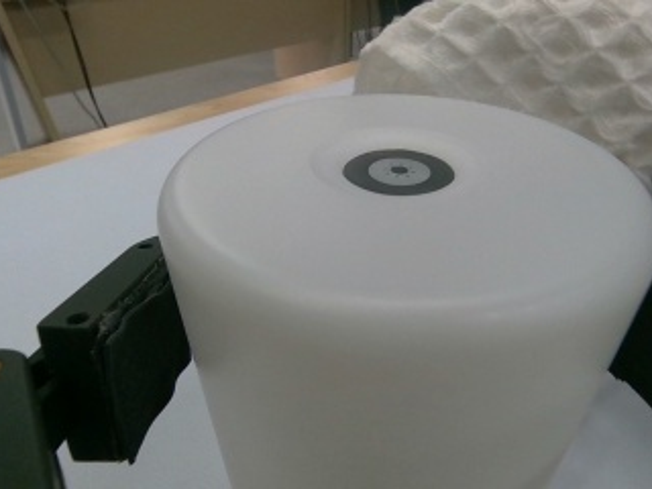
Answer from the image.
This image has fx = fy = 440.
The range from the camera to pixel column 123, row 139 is 0.387 meters.
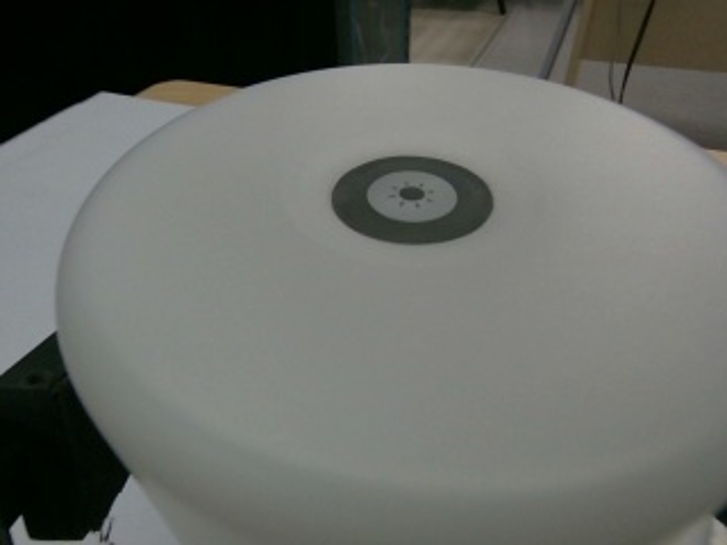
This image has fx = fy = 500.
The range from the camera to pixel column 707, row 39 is 1.204 meters.
